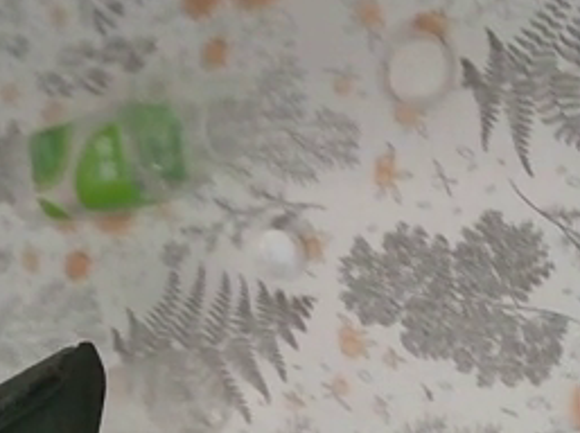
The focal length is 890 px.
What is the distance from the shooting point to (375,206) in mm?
485

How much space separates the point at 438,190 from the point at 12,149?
1.063 feet

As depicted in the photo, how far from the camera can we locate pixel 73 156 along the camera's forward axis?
0.527 m

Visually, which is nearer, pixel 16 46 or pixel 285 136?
pixel 285 136

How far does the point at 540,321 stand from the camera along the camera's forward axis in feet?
1.432

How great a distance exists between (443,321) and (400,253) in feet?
0.142

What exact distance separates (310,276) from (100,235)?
0.535 feet

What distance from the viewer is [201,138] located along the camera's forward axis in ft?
1.801

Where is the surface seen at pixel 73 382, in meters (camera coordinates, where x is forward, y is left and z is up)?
(0.135, 0.032, -0.025)

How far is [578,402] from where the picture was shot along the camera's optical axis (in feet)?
1.397

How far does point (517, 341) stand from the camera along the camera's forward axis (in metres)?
0.442

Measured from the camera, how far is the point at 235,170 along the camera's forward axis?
53.6 centimetres

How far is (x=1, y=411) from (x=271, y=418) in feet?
1.389

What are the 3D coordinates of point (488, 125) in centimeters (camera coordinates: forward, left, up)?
(45.0, -10.2, 4.7)

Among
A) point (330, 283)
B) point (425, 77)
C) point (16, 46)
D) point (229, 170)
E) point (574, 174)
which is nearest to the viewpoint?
point (574, 174)

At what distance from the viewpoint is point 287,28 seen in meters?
0.515

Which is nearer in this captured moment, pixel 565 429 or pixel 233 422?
pixel 565 429
